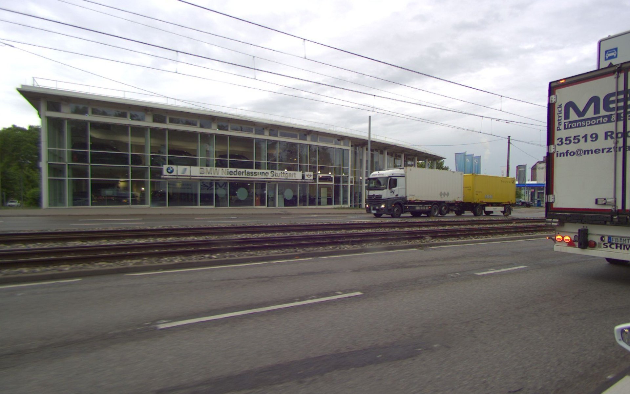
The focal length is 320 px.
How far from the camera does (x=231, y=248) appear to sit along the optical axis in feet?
28.1

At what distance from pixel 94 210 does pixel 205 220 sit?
31.2 feet

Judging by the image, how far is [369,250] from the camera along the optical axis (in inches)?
366

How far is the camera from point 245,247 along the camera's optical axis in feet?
28.8

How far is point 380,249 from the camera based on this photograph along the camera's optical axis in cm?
929

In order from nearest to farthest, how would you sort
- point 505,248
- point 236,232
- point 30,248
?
point 30,248 → point 505,248 → point 236,232

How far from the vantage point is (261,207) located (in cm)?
2806

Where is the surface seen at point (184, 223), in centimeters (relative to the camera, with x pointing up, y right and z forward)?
(-98, -554, 1350)

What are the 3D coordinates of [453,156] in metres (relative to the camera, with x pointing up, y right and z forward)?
(6.12, 20.44, 48.37)

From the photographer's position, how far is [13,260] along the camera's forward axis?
6.41 m

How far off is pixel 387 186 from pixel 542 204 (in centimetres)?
1909

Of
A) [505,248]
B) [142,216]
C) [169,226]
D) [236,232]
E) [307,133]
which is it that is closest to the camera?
[505,248]

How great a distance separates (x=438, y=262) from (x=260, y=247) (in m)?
4.54

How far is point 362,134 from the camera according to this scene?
40380 mm

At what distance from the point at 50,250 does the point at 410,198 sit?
957 inches

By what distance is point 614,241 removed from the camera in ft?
18.7

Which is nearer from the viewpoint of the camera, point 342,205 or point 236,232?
point 236,232

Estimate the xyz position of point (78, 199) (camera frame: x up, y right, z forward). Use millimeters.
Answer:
(-1, -17452, 23570)

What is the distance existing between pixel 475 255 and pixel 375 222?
7.90 metres

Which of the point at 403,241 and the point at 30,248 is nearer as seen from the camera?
the point at 30,248

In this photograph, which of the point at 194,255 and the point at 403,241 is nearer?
the point at 194,255

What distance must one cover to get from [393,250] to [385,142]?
38.6m

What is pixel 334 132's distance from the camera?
1476 inches
